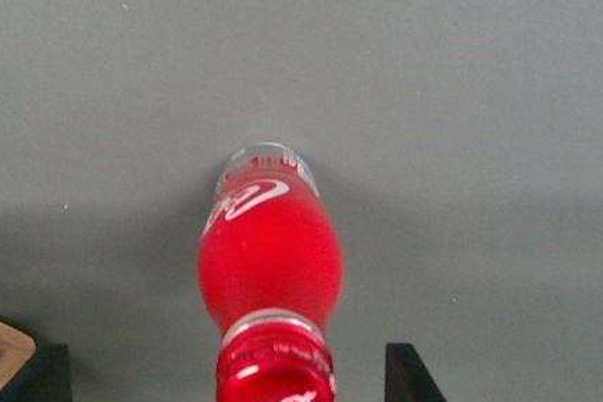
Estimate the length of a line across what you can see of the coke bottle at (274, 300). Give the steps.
Physical size ≈ 3.9 cm
Edges: (204, 300), (335, 300)
Size in the image = 335 - 204 = 131 px
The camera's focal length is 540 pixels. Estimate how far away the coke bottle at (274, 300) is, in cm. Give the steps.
Depth = focal length × physical size / size in the image = 540 × 3.9 / 131 = 16.1 cm
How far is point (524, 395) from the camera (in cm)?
33.1
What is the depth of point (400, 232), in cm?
30.3
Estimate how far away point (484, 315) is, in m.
0.317
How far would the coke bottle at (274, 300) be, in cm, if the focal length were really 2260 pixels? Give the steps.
Depth = focal length × physical size / size in the image = 2260 × 3.9 / 131 = 67.3 cm
